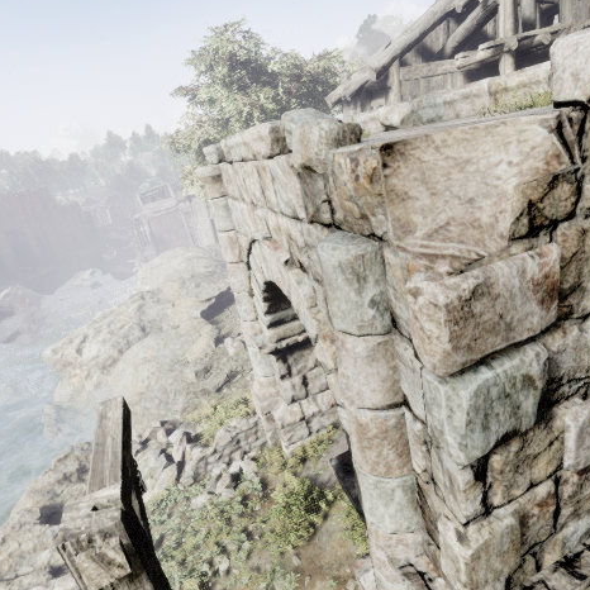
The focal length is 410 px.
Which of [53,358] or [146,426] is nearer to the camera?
[146,426]

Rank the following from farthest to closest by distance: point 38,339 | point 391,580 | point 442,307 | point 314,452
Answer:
point 38,339
point 314,452
point 391,580
point 442,307

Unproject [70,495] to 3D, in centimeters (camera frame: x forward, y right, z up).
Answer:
(1094, -580, -522)

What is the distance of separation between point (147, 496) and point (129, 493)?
884 cm

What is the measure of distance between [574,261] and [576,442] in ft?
4.38

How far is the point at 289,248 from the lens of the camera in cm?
464

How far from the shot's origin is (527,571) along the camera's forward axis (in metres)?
3.04

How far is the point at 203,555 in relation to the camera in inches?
293

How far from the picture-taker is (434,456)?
8.92 feet

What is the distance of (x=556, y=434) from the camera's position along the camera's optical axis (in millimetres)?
2687

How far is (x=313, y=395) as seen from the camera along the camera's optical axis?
8.73m

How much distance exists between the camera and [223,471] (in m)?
9.19

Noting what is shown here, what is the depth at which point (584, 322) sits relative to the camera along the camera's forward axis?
8.09ft

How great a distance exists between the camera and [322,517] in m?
6.99

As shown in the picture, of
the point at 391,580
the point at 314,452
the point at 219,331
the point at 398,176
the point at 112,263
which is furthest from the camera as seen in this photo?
the point at 112,263

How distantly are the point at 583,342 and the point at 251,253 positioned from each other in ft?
16.9

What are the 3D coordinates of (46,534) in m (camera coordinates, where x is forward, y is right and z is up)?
(9.77, -5.71, -5.55)

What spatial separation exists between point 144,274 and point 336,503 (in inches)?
1209

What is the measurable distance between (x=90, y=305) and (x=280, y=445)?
1551 inches

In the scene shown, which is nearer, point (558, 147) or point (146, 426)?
point (558, 147)

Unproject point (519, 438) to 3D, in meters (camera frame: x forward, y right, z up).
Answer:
(2.56, 1.48, -0.95)

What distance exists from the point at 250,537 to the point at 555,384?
6566 mm

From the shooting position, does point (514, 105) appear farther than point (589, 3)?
No
